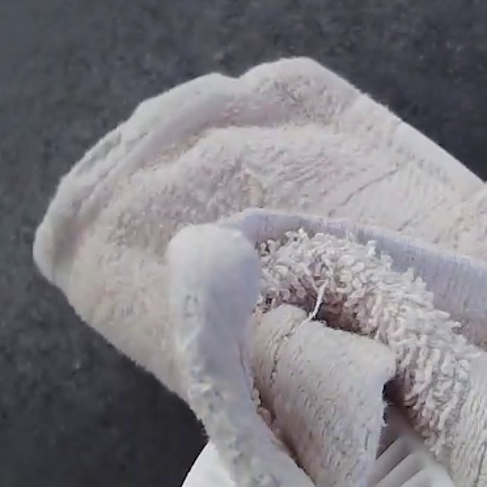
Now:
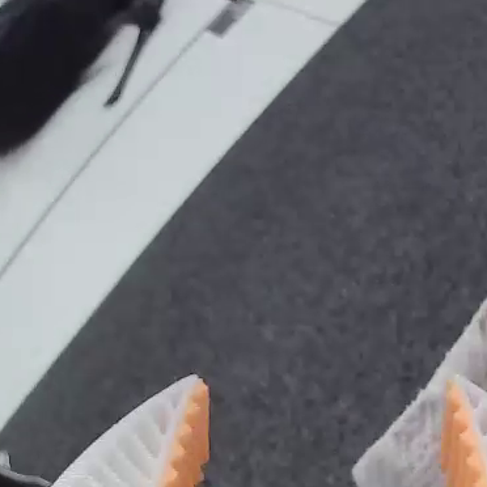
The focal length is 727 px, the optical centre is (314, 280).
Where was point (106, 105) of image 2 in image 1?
out of view
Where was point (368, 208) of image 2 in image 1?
[31, 15]
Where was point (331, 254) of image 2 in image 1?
[1, 61]
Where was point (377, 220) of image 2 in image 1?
[36, 23]
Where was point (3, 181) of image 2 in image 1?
out of view
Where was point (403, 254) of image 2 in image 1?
[54, 49]
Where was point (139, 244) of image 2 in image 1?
out of view
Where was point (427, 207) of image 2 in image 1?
[75, 3]
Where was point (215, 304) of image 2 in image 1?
out of view
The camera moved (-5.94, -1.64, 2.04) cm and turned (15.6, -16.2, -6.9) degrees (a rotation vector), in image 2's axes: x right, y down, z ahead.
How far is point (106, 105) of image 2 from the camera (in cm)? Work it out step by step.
In image 1: out of view, so can't triangulate
Estimated depth ~ 71.7 cm
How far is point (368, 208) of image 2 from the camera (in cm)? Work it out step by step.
In image 1: (31, 15)
Lens distortion: too large to triangulate
Estimated depth ~ 34.3 cm
